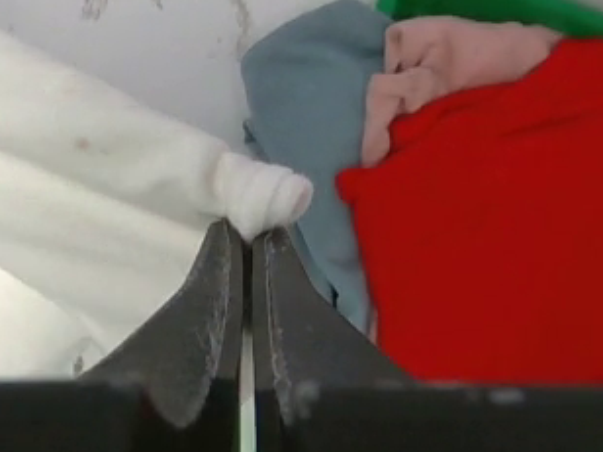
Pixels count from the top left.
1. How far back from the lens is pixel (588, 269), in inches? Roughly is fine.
I'd say 19 in.
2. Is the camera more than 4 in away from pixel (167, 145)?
yes
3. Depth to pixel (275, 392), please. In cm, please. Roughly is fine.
Roughly 7 cm from the viewpoint.
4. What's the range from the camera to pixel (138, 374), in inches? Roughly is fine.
Estimated at 3 in.
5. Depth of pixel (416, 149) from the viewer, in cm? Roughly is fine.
It's roughly 44 cm from the lens.
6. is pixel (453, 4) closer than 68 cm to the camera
yes
